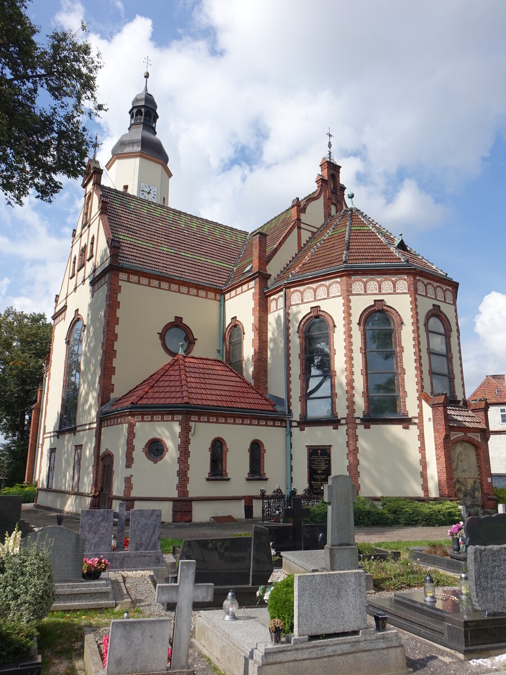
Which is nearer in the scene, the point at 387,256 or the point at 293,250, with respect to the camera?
the point at 387,256

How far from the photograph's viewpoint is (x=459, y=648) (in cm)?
626

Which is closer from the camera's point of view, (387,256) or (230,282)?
(387,256)

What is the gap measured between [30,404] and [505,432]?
39549mm

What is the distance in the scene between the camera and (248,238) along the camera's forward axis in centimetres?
3142

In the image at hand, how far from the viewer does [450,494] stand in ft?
58.8

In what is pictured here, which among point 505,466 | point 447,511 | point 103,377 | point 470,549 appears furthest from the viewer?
point 505,466

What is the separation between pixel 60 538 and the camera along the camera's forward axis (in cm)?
805

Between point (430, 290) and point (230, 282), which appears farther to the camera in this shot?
point (230, 282)

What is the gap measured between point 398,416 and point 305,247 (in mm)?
10314

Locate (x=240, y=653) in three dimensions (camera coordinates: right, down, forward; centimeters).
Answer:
(-13, 334, 541)

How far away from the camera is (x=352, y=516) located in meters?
8.84

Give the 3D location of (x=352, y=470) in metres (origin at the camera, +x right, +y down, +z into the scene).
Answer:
(3.74, 4.98, 19.11)

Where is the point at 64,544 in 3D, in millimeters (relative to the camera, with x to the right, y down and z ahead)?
(-2983, 3268, 8070)

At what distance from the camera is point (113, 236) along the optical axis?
23.5 m

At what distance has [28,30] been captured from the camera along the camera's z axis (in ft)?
48.1

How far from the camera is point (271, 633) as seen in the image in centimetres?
544

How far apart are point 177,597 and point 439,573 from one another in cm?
607

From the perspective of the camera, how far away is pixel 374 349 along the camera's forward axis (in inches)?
797

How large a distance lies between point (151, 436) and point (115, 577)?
8.80 meters

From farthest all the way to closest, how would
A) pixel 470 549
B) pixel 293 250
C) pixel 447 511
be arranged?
pixel 293 250 > pixel 447 511 > pixel 470 549

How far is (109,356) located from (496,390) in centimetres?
3377

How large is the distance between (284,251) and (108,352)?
969 cm
